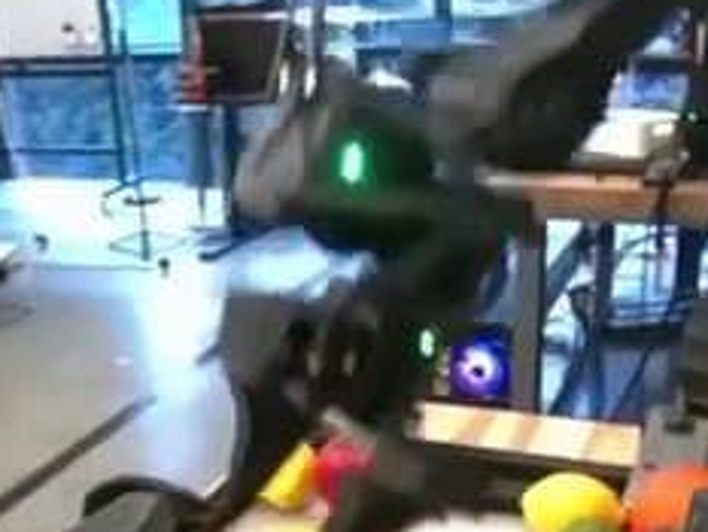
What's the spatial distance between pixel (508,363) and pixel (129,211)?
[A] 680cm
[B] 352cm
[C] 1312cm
[B] 352cm
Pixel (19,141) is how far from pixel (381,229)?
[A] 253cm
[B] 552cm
[B] 552cm
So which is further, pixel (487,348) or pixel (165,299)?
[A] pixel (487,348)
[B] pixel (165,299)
[B] pixel (165,299)
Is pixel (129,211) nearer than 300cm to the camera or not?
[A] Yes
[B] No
[B] No
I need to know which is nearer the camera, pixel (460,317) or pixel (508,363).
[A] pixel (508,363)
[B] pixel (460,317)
[B] pixel (460,317)
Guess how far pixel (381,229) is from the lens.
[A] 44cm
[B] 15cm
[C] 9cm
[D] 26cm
[A] 44cm
